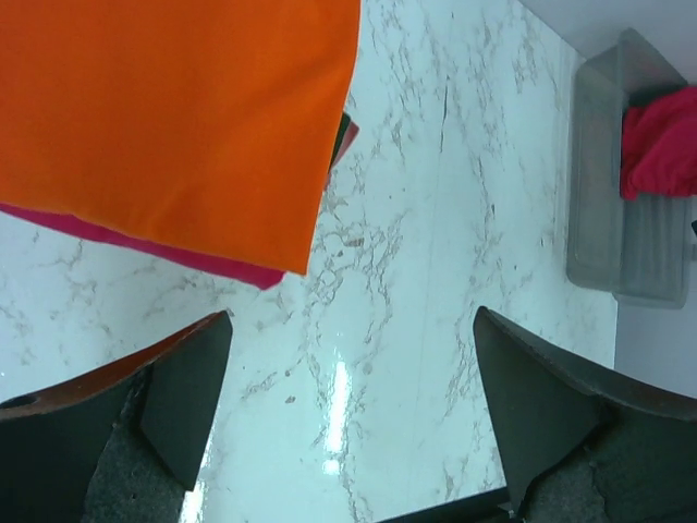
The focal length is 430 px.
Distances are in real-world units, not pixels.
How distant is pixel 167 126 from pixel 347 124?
211mm

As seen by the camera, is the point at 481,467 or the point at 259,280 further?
the point at 481,467

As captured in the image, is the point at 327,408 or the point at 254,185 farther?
the point at 327,408

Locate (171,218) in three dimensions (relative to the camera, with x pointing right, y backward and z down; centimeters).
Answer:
(-10.5, -24.5, -2.6)

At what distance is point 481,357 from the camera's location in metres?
0.14

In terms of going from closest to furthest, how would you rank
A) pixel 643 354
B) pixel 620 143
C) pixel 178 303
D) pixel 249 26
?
pixel 249 26 → pixel 178 303 → pixel 620 143 → pixel 643 354

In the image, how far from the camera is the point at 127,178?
8.87 inches

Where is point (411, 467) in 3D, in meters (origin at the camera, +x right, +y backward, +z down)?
(0.066, -0.495, 0.239)

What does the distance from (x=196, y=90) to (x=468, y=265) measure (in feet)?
1.33

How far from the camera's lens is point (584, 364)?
0.305 feet

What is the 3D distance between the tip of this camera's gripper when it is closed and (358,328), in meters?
0.31

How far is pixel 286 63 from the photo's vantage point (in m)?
0.27

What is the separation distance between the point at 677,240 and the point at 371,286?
2.221 ft

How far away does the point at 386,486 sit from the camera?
1.551 feet

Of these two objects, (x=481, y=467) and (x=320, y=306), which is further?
(x=481, y=467)

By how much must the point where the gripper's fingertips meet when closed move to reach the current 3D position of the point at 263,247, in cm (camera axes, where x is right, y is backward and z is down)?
(-5.8, -13.0, -2.9)

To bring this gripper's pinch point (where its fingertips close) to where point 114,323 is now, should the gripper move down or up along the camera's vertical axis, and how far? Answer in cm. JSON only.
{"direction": "down", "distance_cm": 2.6}

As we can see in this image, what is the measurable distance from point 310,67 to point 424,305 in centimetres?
30.9

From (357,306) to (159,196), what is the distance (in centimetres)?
25.4

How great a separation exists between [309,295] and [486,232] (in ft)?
0.92

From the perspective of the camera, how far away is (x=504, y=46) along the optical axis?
0.60 metres

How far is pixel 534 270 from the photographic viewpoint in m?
0.64

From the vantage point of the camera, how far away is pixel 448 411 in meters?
0.53

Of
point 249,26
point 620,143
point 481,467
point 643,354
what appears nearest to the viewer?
point 249,26

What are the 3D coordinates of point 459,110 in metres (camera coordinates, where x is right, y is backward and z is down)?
(0.133, -0.543, -0.195)

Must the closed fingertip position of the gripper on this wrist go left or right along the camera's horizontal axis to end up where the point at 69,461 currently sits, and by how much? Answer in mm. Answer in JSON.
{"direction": "left", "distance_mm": 41}

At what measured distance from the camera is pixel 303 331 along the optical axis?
0.41m
